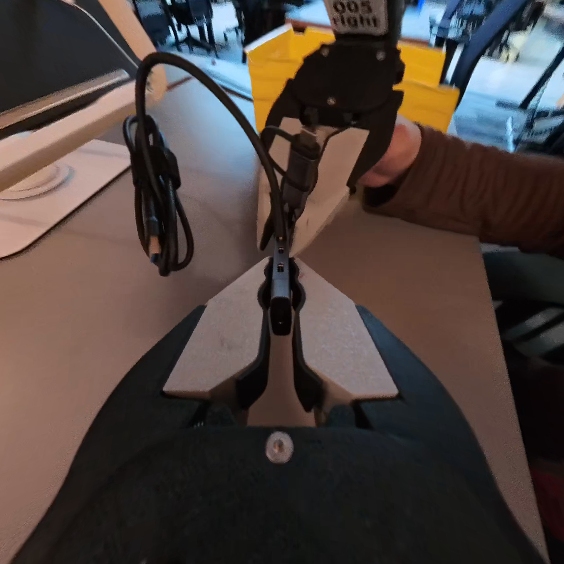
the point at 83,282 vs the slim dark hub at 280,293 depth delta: 11.2 centimetres
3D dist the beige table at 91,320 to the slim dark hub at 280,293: 18.3 centimetres
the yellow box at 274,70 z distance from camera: 32.4 centimetres
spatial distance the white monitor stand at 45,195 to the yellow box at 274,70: 32.8 centimetres
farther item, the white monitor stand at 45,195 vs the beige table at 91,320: The white monitor stand
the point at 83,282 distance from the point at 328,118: 25.1 centimetres
